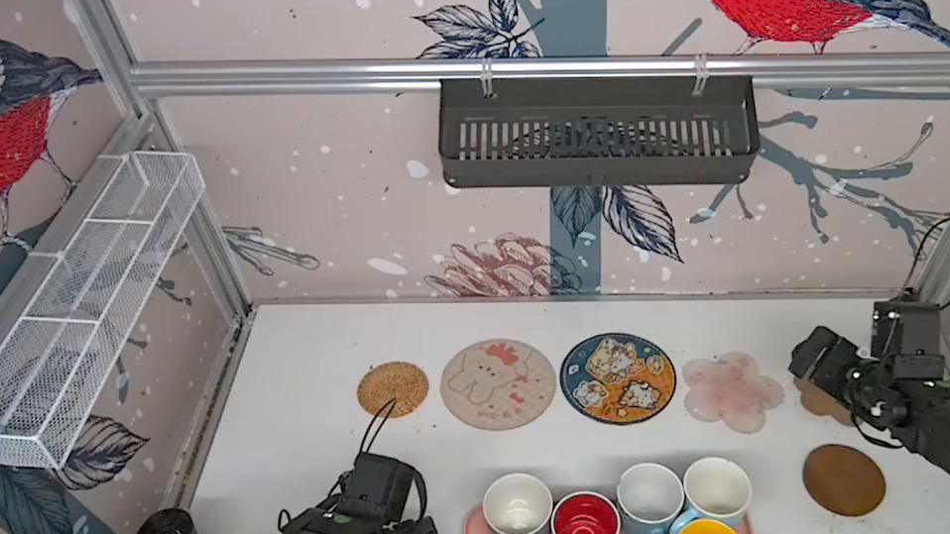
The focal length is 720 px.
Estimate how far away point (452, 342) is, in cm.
116.9
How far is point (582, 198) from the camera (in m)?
1.138
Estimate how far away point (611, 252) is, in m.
1.216
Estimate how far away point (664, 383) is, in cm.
111.9
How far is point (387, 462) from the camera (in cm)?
72.7
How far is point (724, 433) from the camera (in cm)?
106.6
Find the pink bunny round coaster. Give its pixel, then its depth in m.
(498, 384), 1.117 m
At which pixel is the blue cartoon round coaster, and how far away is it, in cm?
(623, 376), 112.6 cm
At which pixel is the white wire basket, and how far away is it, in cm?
(115, 252), 86.2 cm
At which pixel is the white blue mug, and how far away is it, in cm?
(717, 488), 92.0 cm
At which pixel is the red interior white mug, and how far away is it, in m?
(585, 523), 0.936 m
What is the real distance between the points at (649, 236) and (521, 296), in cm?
24.7
